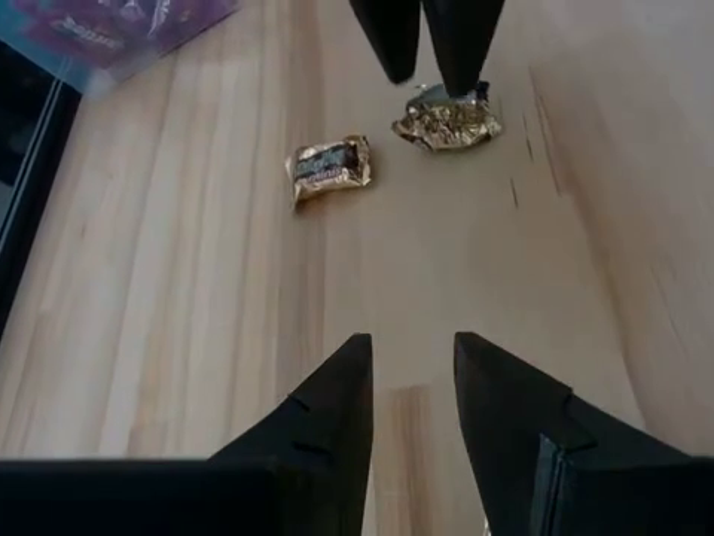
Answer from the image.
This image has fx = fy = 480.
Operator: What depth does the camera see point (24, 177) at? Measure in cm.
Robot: 41.2
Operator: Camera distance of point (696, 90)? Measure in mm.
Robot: 181
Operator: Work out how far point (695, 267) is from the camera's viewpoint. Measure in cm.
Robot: 15.6
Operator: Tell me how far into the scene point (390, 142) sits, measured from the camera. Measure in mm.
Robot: 247
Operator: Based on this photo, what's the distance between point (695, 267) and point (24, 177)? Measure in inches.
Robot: 18.8
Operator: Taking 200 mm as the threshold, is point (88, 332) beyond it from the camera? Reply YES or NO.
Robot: YES
